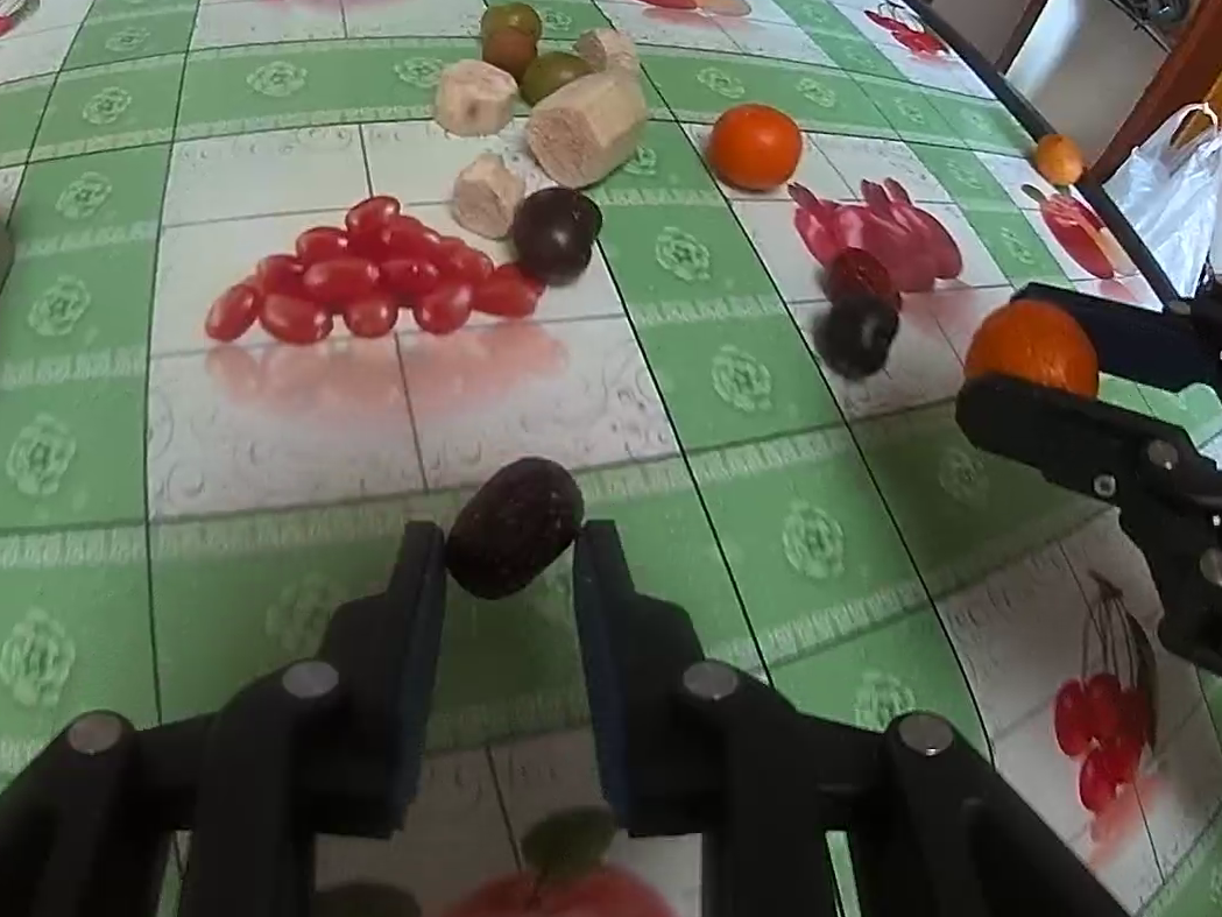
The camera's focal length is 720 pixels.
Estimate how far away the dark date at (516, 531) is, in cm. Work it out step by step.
Real size ≈ 1.9 cm
Edges: (476, 491), (550, 565)
Size in the image = √((550 - 476)² + (565 - 491)²) = 105 px
Distance = focal length × real size / size in the image = 720 × 1.9 / 105 = 13.0 cm
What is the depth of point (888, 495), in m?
0.184
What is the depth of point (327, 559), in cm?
15.2
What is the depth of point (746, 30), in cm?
34.2
